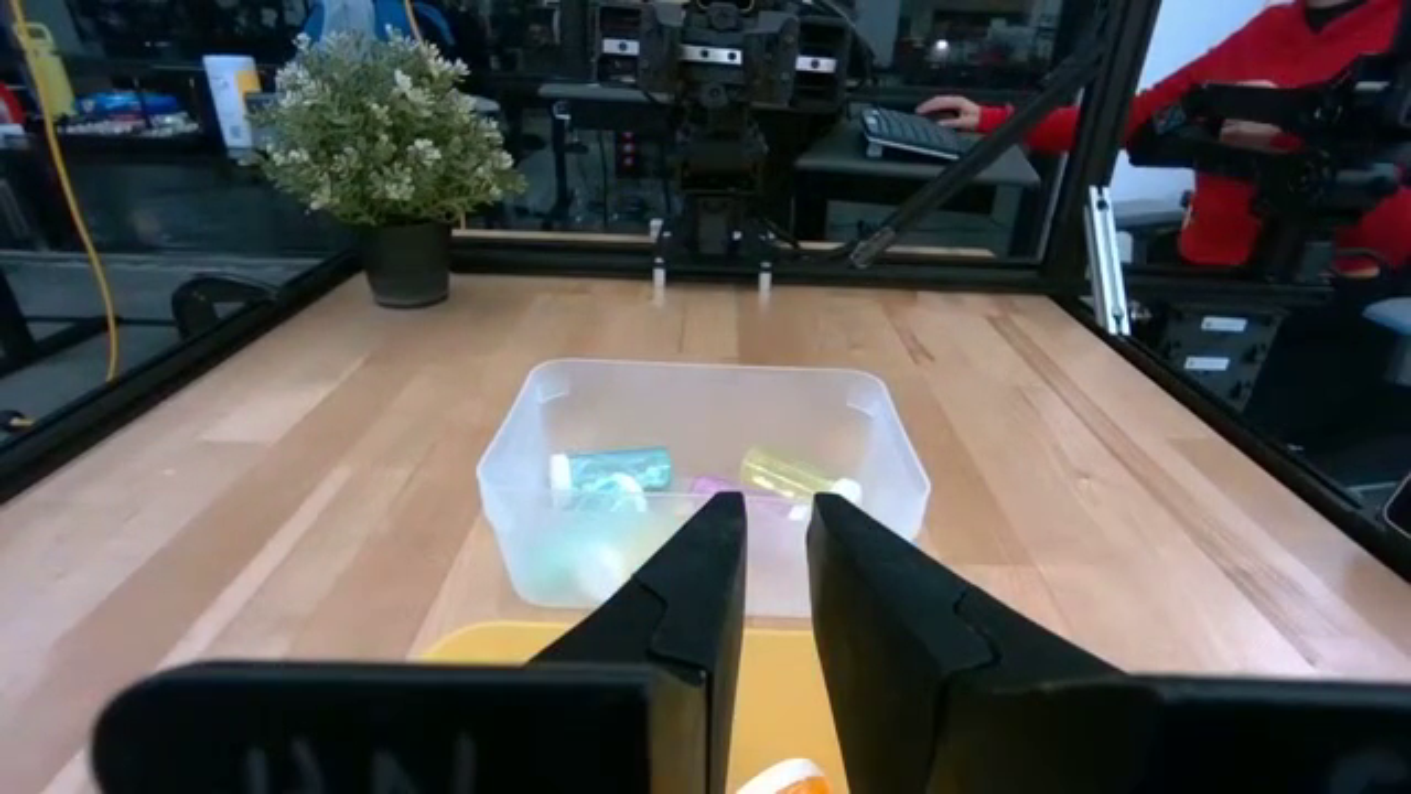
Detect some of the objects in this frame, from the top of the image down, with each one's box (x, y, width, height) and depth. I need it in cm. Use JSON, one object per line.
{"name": "yellow bottle", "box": [15, 22, 60, 95], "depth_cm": 183.9}
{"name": "potted plant", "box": [256, 29, 267, 280], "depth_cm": 54.2}
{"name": "white canister", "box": [203, 55, 57, 95], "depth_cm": 165.6}
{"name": "clear plastic bin", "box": [476, 360, 454, 258], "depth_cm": 30.4}
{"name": "yellow bottle", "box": [741, 448, 121, 55], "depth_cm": 41.0}
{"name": "blue bottle", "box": [549, 448, 123, 44], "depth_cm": 39.1}
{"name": "yellow tray", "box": [423, 622, 424, 170], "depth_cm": 27.4}

